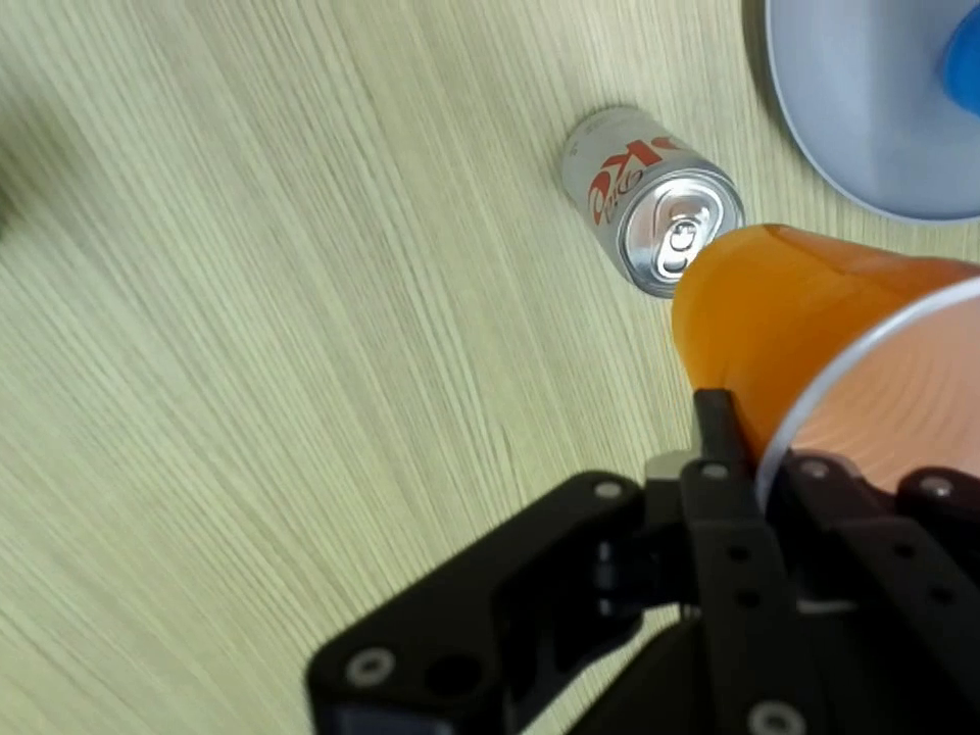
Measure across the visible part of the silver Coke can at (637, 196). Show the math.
Real span ~ 5.2 cm
Opposite edges: (596, 239), (687, 146)
Apparent span = sqrt((687 - 596)**2 + (239 - 146)**2) = 130 px
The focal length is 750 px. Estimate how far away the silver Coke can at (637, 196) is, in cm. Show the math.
Distance = focal length * real span / apparent span = 750 * 5.2 / 130 = 30.0 cm
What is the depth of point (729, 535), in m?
0.102
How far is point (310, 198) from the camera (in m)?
0.358
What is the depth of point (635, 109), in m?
0.366
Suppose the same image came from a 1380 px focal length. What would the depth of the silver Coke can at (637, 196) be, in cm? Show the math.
Distance = focal length * real span / apparent span = 1380 * 5.2 / 130 = 55.2 cm
